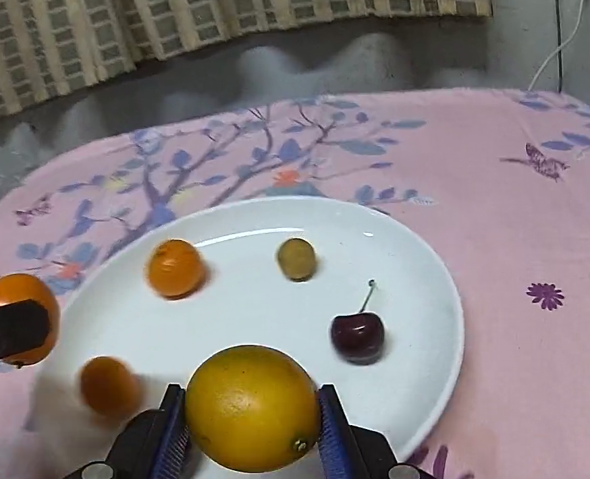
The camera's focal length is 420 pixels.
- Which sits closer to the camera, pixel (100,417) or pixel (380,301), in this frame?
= pixel (100,417)
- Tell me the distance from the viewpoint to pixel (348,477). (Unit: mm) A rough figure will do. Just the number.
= 74
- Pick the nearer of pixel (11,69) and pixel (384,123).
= pixel (384,123)
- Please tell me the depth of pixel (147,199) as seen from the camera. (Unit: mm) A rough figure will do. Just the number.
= 431
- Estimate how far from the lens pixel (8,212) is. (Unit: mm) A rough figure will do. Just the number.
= 500
